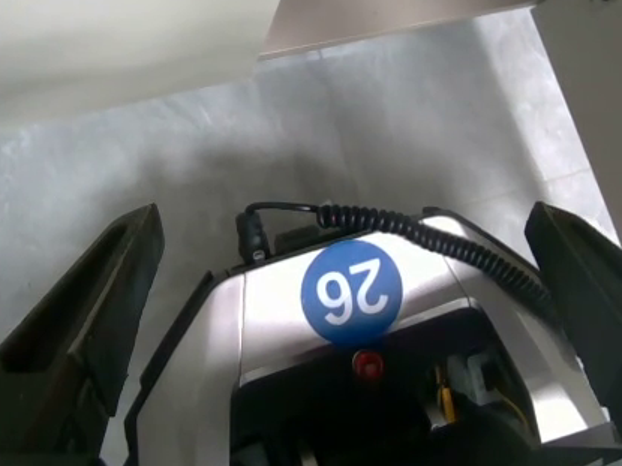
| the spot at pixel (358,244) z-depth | 458 mm |
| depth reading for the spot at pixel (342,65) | 675 mm |
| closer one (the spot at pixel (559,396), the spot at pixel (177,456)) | the spot at pixel (177,456) |
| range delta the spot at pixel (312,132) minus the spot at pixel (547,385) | 161 mm |
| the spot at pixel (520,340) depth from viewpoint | 505 mm |
